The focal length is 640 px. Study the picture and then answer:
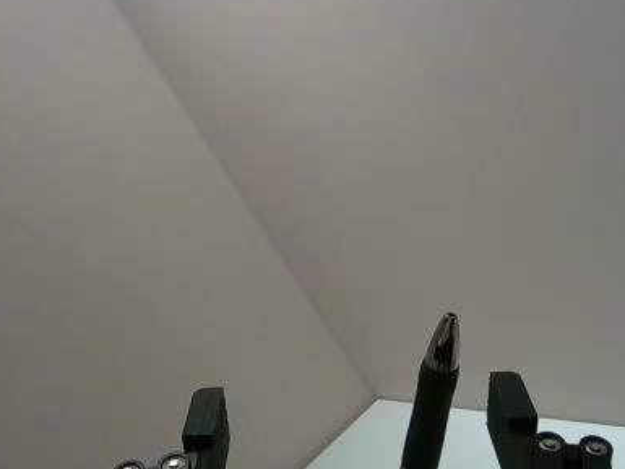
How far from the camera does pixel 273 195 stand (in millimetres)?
871

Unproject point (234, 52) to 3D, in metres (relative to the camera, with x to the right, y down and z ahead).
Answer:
(-0.089, -0.210, 0.736)

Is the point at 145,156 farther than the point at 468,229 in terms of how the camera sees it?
Yes

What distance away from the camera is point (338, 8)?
56.5cm

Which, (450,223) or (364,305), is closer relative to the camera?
(450,223)

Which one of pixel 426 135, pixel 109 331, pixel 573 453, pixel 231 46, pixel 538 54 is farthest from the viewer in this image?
pixel 109 331

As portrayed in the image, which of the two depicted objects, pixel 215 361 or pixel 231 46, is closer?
pixel 231 46

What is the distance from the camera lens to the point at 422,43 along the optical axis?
0.515m

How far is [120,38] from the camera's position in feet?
2.919

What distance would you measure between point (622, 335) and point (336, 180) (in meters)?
0.339

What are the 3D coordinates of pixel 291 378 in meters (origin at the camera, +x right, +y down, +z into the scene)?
(-0.030, 0.213, 0.955)

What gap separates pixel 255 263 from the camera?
946 millimetres

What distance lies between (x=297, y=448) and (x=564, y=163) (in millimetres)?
630

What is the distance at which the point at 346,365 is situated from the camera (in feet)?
3.257

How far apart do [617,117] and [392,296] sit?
16.09 inches

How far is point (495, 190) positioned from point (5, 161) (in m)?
0.603

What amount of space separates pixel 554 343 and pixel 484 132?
229mm

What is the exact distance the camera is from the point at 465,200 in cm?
58.6

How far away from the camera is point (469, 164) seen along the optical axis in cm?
55.6

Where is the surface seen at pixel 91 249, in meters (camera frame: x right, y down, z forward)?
(-0.286, 0.018, 0.846)

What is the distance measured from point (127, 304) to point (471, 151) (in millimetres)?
520

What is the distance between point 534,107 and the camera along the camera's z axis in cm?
46.9

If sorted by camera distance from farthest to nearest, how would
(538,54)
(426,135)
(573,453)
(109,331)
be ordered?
(109,331), (426,135), (538,54), (573,453)
